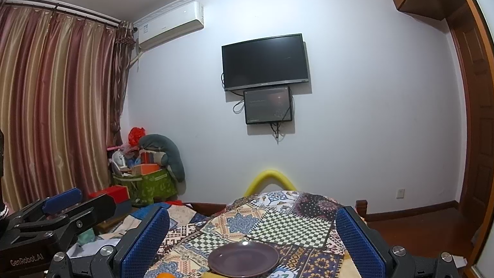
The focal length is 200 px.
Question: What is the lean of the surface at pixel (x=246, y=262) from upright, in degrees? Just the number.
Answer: 86

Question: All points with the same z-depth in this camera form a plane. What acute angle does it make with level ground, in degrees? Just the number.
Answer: 88

